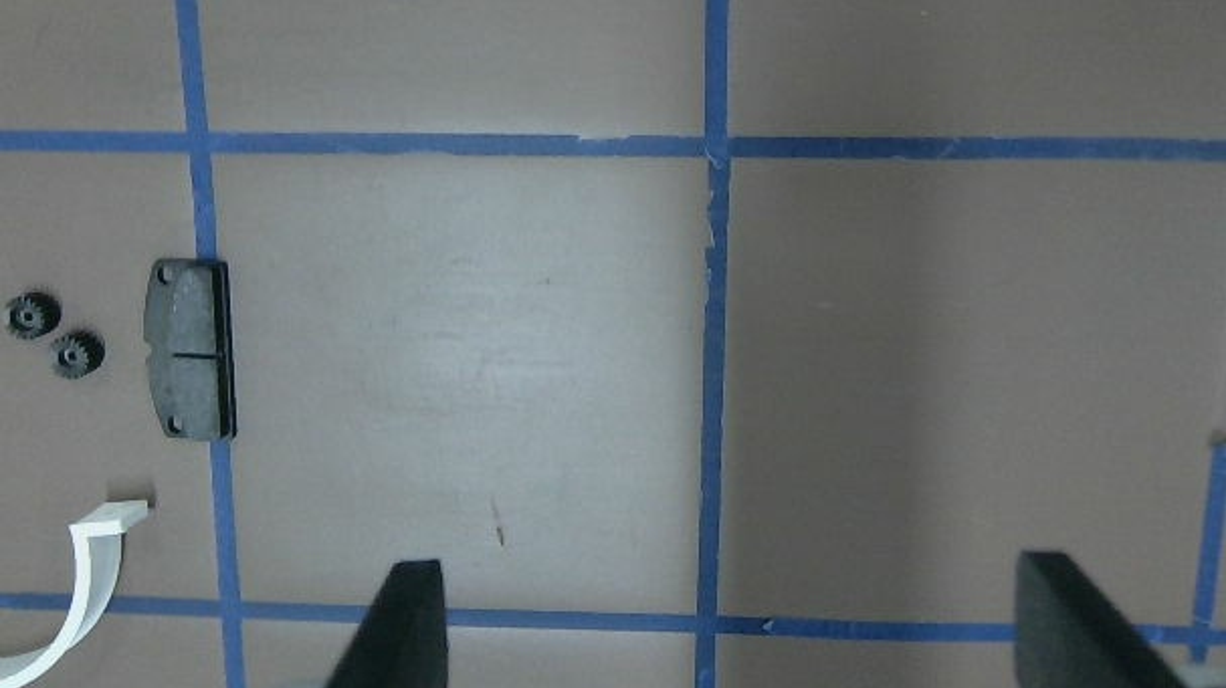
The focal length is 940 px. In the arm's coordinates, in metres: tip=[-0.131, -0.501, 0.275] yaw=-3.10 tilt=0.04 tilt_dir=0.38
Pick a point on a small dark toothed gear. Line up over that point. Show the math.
Small dark toothed gear: pixel (77, 352)
Spot straight below the gripper: (703, 287)
Error right in the image ≈ -0.298 m
Error up in the image ≈ -0.026 m
Image right, in the arm's axes = (cos(yaw), sin(yaw)) = (cos(-3.10), sin(-3.10)) = (-0.999, -0.042)
Image up, in the arm's axes = (-sin(yaw), cos(yaw)) = (0.042, -0.999)
Move = error right × image right + error up × image up = -0.298 × (-0.999, -0.042) + (-0.026) × (0.042, -0.999) = (0.297, 0.038) m
Goal = tip + move = (-0.131, -0.501) + (0.297, 0.038) = (0.166, -0.463) m
Distance to move = √(0.297² + 0.038²) = 0.299 m
Lined up before the move (within 0.02 m)? 0.299 ≥ 0.02, so no
